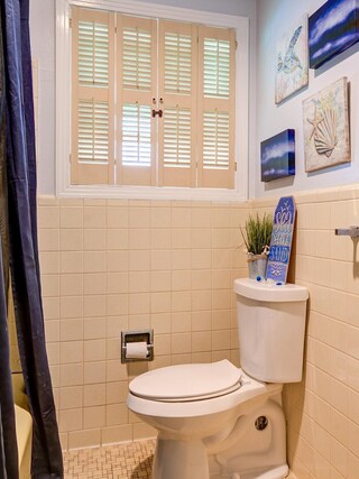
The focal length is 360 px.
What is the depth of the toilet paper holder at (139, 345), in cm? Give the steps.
Endpoints: (136, 331), (136, 362)
True size ≈ 16.2 cm
Size in the image = 362 − 331 = 31 px
Distance from the camera = focal length × true size ÷ size in the image = 360 × 16.2 ÷ 31 = 188.1 cm
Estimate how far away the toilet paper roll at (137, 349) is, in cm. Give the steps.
Endpoints: (124, 350), (148, 350)
True size ≈ 12.1 cm
Size in the image = 148 − 124 = 24 px
Distance from the camera = focal length × true size ÷ size in the image = 360 × 12.1 ÷ 24 = 181.5 cm
